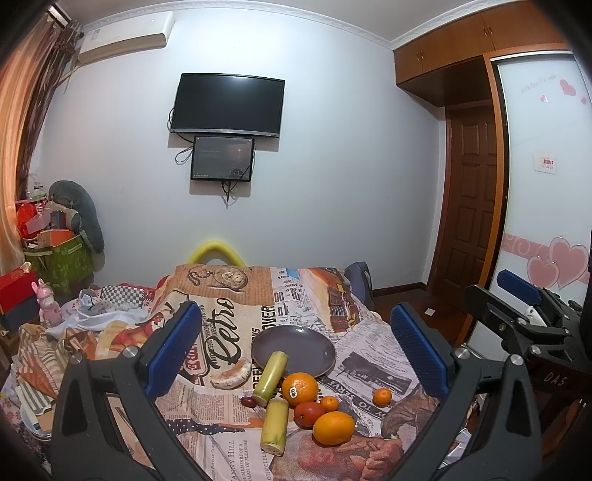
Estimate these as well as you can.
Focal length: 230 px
> Does this frame include the small dark fruit?
yep
> Check if pixel <368, 183> is closer to camera than pixel <291, 128>.
nope
> Locate a small mandarin and estimate the distance from the camera (cm).
<329, 403>, 32 centimetres
> Locate the peeled pale segment with one point.
<231, 374>
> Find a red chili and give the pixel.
not in this picture
> Please estimate how far pixel <210, 375> lies from pixel <402, 388>. (in cm)
40 centimetres
